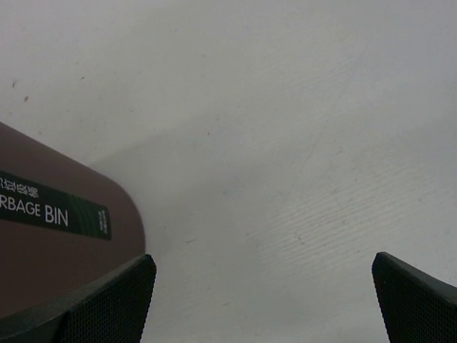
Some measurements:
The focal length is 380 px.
Along the approach axis only, how far from the fingertips to the bin located at column 12, row 253? Round it. Reply in plain English. 1 inch or so.
For the next grasp on the bin located at column 12, row 253, shift left or shift right? Reply in plain English. For the bin located at column 12, row 253, it's left.
